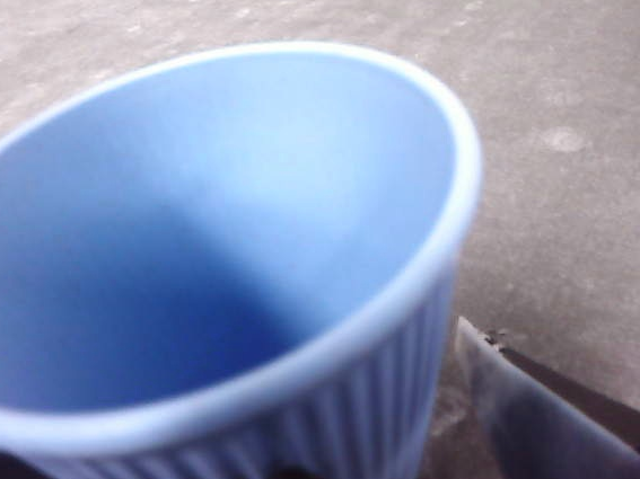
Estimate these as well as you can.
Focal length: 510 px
Vertical misalignment, gripper frame, to the cup at (x=186, y=277): how much and which way?
Answer: up by 19 millimeters
How far away from the viewer does the cup at (x=186, y=277) sit?
A: 204 millimeters
B: 124 millimeters
C: 76 millimeters
D: 334 millimeters
Answer: B
What left-right shift would put the TCP in line with the cup at (x=186, y=277)?
A: right by 25 millimeters
B: left by 25 millimeters
Answer: B
